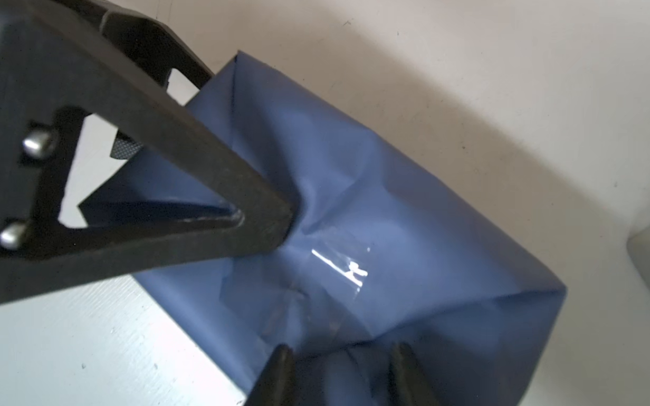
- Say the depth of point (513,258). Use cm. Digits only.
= 10.0
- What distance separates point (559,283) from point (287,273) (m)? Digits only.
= 0.078
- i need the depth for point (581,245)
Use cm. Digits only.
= 21.8
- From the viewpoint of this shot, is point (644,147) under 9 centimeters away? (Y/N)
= N
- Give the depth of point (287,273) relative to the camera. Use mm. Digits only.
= 110
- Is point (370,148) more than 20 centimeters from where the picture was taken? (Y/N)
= N
